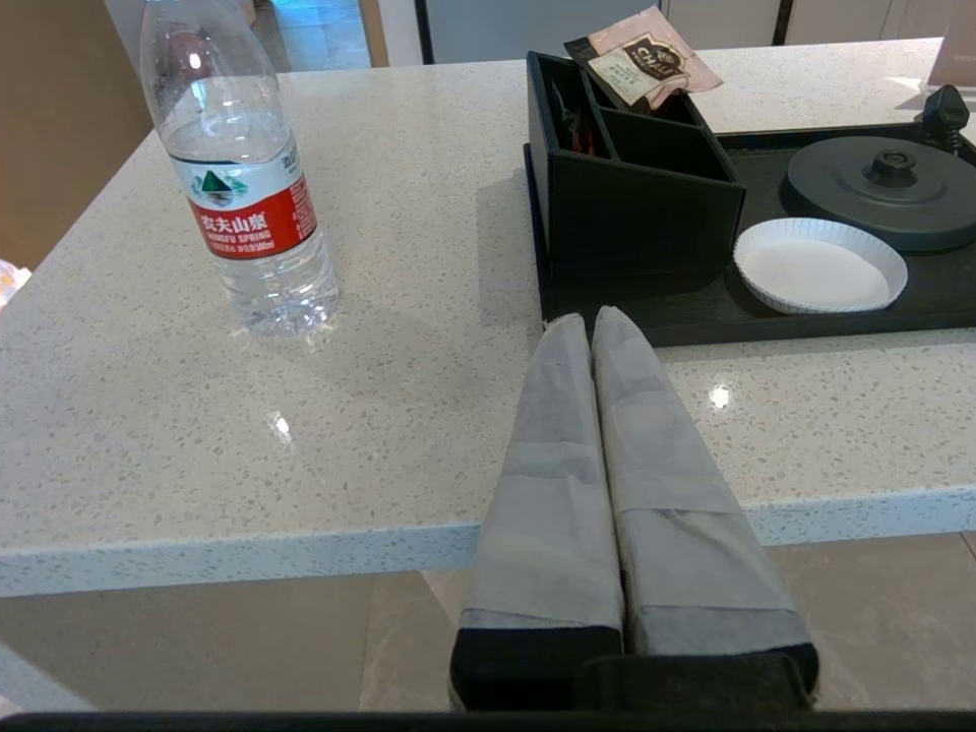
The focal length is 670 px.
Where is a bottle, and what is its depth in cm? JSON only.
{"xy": [204, 64], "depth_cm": 30.2}
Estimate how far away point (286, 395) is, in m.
0.38
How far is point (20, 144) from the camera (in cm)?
196.9
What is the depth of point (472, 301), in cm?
43.0
